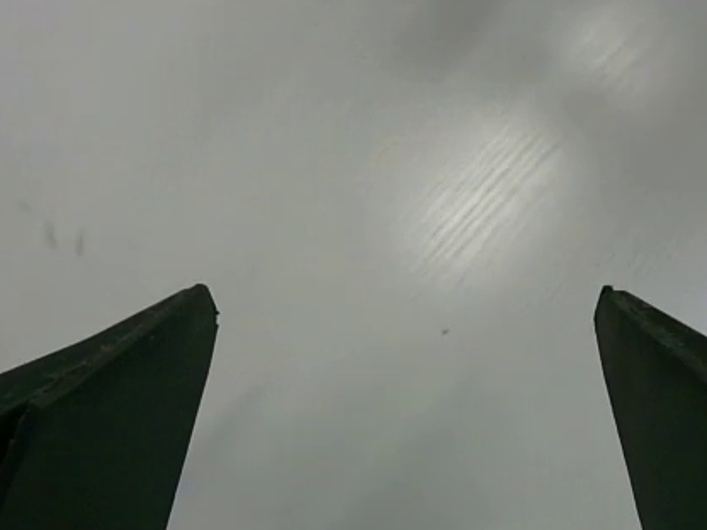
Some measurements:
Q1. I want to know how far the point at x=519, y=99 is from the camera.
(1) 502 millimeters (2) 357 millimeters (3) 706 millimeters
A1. (2)

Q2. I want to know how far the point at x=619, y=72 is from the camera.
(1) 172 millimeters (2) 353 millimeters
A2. (2)

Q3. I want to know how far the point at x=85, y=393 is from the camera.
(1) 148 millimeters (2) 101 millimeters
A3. (2)

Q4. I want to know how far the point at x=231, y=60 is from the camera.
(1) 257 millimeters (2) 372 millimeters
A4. (2)

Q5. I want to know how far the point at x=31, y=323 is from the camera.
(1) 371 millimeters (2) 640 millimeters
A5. (1)

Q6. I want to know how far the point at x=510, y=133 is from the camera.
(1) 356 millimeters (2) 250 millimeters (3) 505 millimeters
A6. (1)

